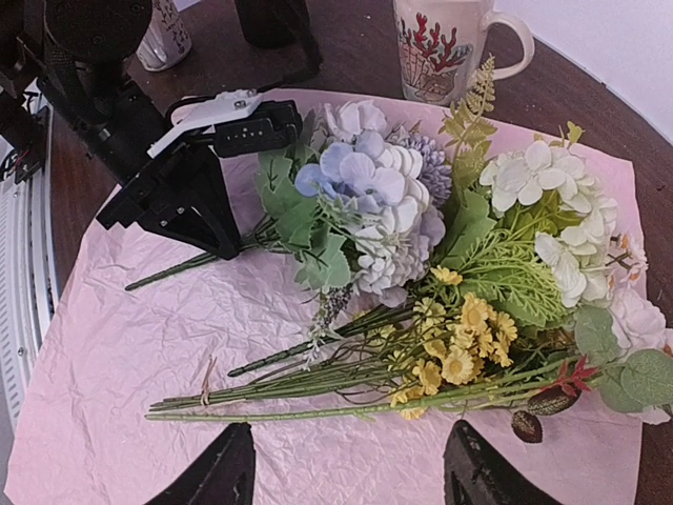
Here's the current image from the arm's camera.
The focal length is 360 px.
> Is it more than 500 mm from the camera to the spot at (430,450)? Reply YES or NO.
NO
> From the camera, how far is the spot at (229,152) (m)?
0.205 m
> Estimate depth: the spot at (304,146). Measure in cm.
21.6 cm
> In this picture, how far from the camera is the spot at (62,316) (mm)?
282 mm
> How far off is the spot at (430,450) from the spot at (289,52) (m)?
0.477 m
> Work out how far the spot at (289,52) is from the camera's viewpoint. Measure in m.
0.429 m
